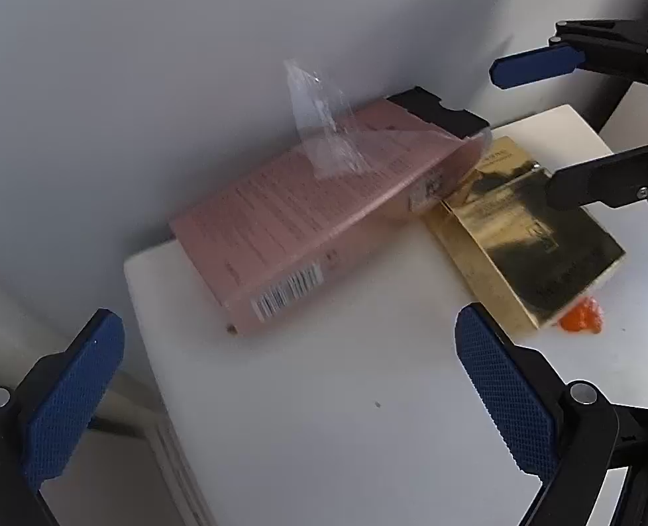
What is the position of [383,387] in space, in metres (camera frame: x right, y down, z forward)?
(0.027, 0.056, 0.175)

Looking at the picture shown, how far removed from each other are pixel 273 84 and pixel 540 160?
8.05 inches

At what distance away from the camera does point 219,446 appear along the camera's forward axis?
154mm

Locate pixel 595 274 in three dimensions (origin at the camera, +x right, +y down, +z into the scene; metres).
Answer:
(0.132, 0.011, 0.166)

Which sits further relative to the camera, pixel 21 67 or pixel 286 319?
pixel 286 319

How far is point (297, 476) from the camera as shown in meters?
0.153

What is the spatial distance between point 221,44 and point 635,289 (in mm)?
281

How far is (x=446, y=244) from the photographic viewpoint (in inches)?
8.06

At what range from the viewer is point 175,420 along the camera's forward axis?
156mm

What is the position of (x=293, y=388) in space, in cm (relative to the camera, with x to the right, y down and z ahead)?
(-1.2, 5.4, 17.0)

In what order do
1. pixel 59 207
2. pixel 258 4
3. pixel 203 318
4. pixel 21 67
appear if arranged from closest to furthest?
pixel 21 67 < pixel 258 4 < pixel 59 207 < pixel 203 318

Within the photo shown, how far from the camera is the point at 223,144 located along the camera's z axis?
0.167 metres

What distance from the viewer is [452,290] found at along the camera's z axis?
200mm

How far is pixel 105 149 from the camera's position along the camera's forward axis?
0.135 metres

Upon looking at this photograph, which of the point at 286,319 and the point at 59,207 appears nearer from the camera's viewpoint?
the point at 59,207

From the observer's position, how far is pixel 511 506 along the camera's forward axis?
15.3 cm

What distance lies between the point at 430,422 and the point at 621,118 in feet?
1.326

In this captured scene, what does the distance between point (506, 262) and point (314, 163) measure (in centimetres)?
9.8

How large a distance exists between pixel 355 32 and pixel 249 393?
0.158 m

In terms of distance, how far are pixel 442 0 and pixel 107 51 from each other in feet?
0.481

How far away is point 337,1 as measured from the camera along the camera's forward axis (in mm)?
131

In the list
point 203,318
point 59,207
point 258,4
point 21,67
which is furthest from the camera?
point 203,318
